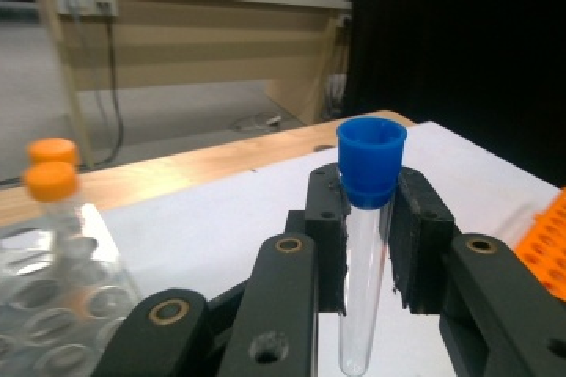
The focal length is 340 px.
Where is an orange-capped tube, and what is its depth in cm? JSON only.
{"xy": [47, 150], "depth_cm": 18.3}
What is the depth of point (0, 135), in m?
1.519
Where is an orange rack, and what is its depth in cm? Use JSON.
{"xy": [558, 255], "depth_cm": 31.6}
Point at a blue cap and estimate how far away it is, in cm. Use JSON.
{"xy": [367, 173], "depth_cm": 9.0}
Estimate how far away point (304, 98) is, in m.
2.022
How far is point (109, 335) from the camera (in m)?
0.163
